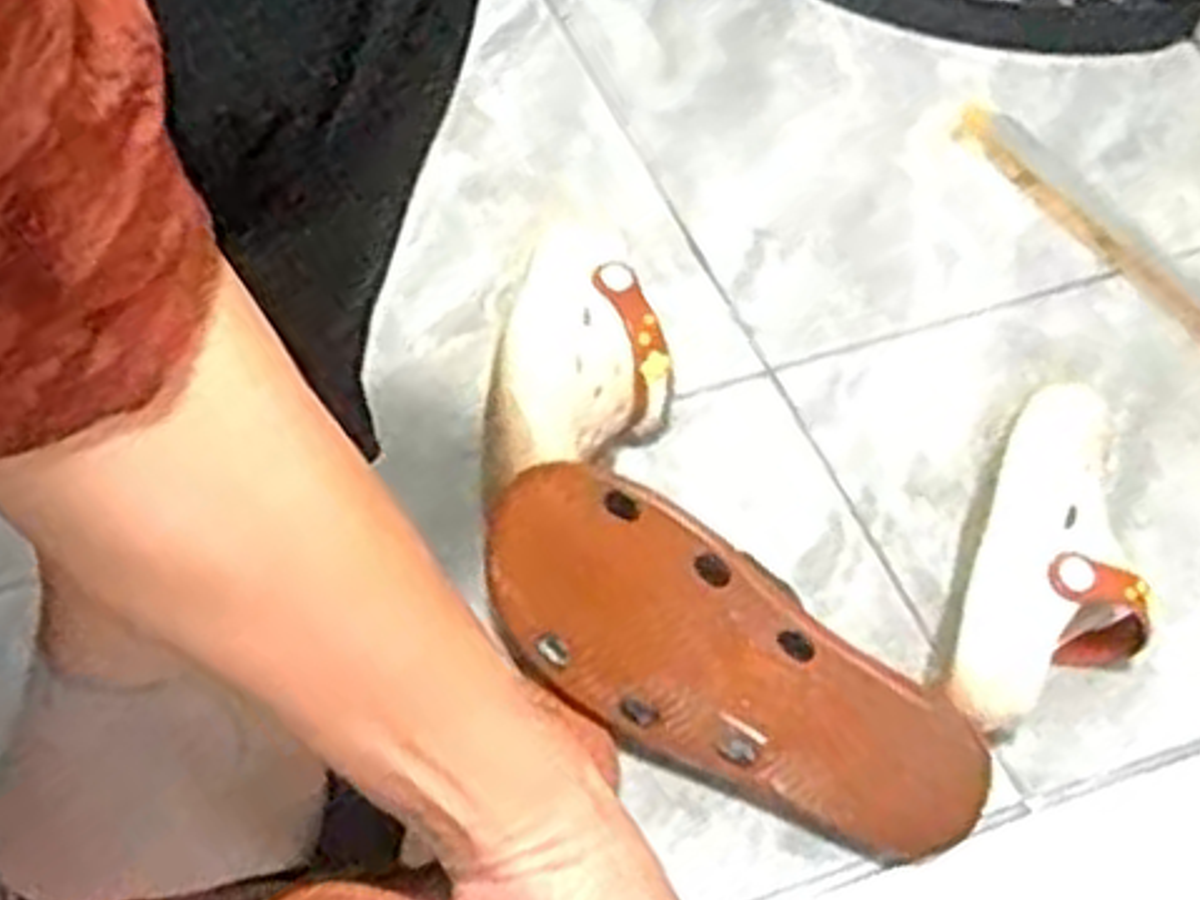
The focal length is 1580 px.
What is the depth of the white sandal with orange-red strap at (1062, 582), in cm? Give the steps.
Opposite edges: (1089, 385), (992, 738)
Actual size ≈ 15.9 cm
Size in the image = √((1089 - 992)² + (738 - 385)²) = 366 px
Distance = focal length × actual size / size in the image = 1580 × 15.9 / 366 = 68.6 cm
